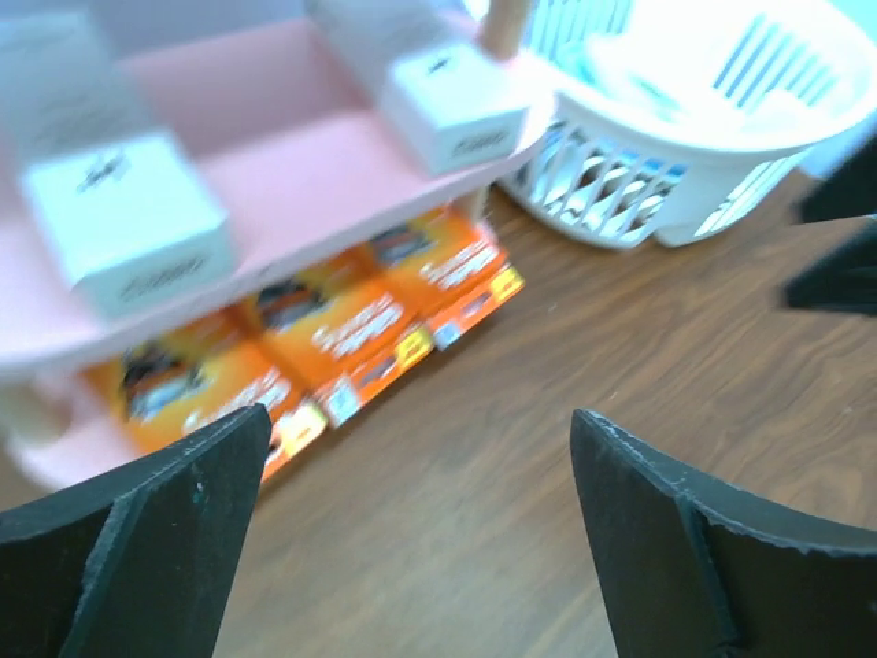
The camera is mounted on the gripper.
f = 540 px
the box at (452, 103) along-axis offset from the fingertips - 18.2 cm
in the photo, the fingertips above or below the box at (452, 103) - below
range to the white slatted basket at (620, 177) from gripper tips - 39.6 cm
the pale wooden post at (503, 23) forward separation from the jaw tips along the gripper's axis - 29.5 cm
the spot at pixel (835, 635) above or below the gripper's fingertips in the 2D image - below
